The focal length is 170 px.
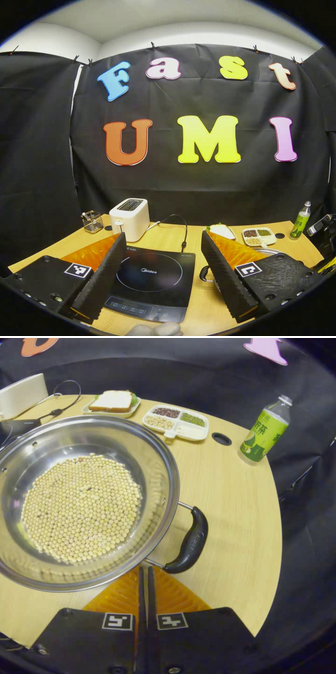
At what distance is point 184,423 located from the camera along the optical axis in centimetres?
37.5

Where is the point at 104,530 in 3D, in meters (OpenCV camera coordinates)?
(-0.078, 0.035, 0.191)

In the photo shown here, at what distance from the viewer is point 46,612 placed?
0.123m

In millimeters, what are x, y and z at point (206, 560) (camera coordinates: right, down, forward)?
(55, 84, 216)

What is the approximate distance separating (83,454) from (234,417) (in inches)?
23.87

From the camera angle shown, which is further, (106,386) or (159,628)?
(106,386)

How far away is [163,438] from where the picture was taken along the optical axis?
1.124ft

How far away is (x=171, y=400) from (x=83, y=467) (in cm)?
54.1

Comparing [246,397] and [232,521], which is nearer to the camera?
[232,521]

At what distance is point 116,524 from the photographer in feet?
0.650

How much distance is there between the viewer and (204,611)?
70 millimetres

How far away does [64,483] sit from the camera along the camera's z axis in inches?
8.22

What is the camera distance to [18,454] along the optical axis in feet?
0.550

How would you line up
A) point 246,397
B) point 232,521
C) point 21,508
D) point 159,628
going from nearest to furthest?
point 159,628
point 21,508
point 232,521
point 246,397

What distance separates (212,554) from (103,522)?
15.7 cm

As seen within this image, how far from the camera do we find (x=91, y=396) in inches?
17.72

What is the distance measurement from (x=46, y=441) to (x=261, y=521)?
0.402m

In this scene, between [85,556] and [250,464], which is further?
[250,464]

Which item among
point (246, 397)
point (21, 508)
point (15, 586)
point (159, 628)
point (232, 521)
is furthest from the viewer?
point (246, 397)

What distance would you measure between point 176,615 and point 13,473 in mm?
289

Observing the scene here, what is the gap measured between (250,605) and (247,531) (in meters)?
0.139

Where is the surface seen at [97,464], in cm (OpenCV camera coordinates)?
(-10.7, -7.3, 23.4)

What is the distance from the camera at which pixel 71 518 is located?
189mm
